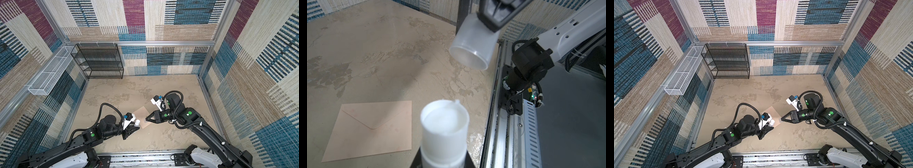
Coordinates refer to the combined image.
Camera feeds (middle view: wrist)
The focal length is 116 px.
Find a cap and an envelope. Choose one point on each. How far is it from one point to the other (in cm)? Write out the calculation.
Cap: pixel (472, 43), depth ≈ 6.7 cm
Envelope: pixel (368, 133), depth ≈ 25.3 cm
Offset across the image ≈ 21.7 cm
Depth offset = 25.3 - 6.7 = 18.6 cm
Straight-line distance = √(offset across the image² + depth offset²) = √(21.7² + 18.6²) = 28.6 cm
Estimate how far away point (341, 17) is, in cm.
48.5
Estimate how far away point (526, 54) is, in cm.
29.8
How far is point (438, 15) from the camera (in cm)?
67.8
